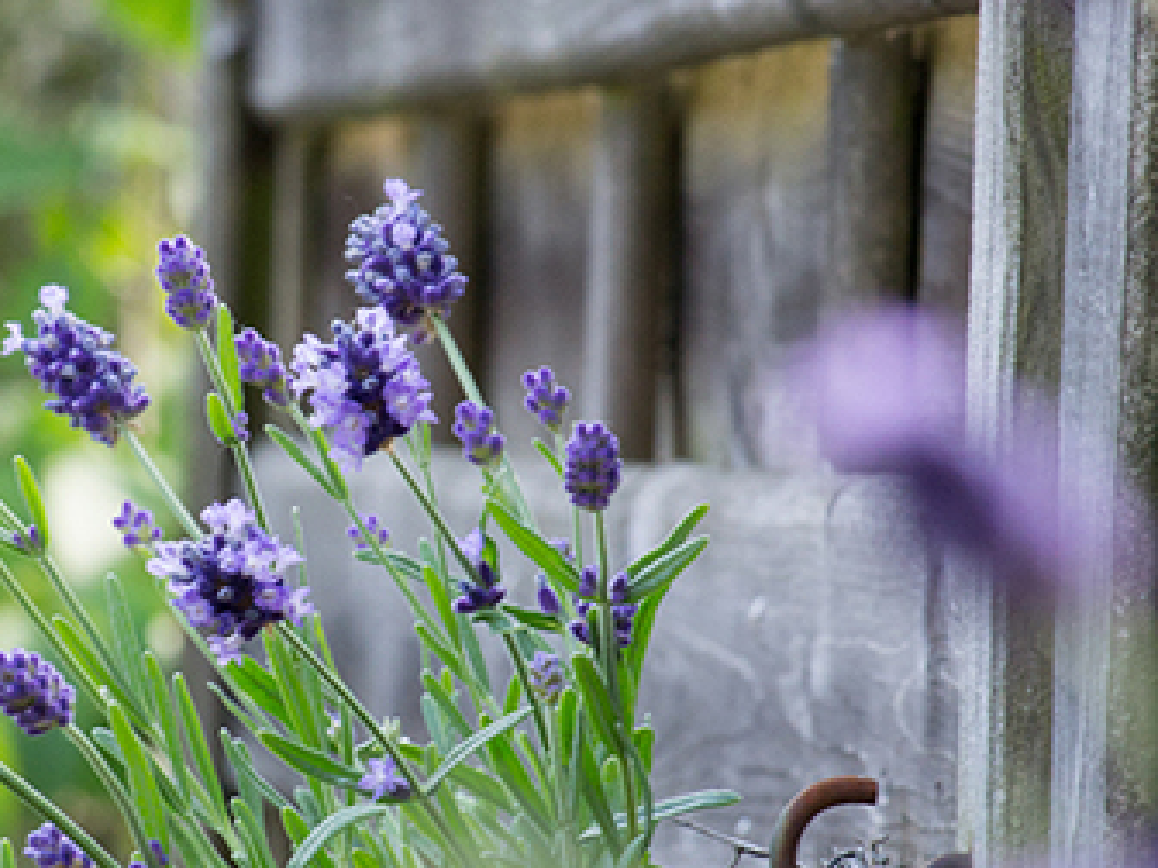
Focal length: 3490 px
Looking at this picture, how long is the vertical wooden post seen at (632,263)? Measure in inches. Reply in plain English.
5.2 in, roughly.
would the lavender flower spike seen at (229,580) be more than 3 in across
no
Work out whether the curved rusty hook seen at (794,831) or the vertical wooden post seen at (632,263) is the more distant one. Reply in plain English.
The vertical wooden post.
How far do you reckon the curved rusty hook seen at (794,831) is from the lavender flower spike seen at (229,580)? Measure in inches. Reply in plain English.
Around 7.6 in, point to point.
